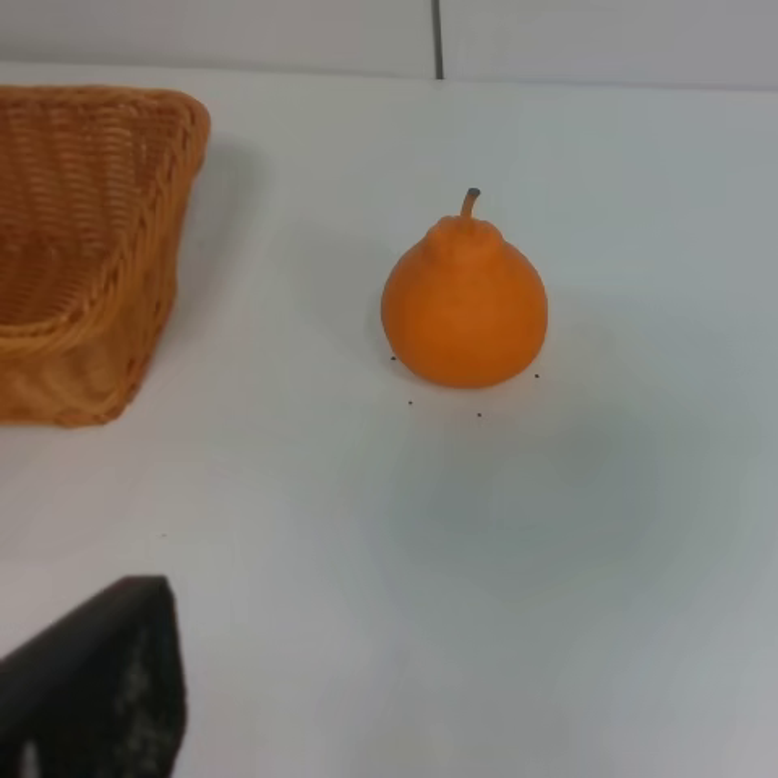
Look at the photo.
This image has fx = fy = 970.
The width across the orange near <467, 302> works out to 8 cm.
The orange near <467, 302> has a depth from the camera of 46 cm.
